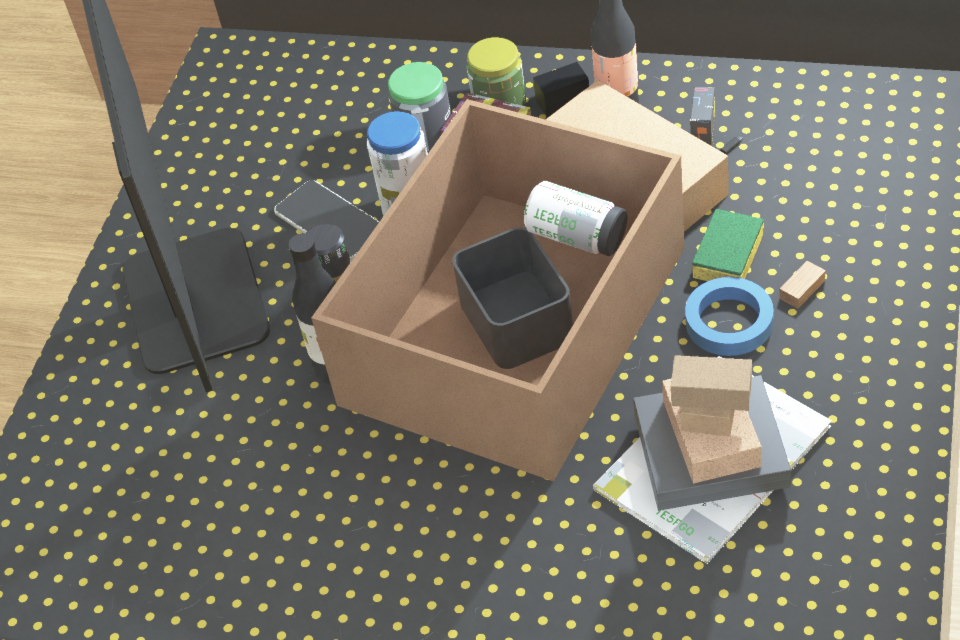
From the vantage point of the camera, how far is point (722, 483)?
1.922m

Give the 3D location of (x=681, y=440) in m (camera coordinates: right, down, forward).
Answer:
(0.230, 0.137, 1.933)

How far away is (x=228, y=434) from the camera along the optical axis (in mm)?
2108

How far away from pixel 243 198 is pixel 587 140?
0.528 meters

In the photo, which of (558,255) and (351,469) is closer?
(351,469)

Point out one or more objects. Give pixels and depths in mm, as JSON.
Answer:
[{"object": "phone", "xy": [326, 209], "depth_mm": 2332}, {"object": "sponge", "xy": [727, 246], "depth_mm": 2172}]

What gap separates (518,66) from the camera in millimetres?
2373

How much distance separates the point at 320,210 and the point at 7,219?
1.285 m

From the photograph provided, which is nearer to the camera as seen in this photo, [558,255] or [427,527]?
[427,527]

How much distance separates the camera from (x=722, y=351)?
209.2 cm

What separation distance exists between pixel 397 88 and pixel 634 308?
48.7 centimetres

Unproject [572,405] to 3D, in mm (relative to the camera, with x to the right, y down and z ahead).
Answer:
(108, 100, 1987)

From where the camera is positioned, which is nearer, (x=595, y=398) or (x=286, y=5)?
(x=595, y=398)

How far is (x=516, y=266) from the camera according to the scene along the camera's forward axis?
2205mm

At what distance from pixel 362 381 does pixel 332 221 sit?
1.147 ft

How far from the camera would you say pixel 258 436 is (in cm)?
210.0

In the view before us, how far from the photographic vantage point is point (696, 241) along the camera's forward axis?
7.302ft

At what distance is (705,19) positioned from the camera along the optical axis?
2517 mm
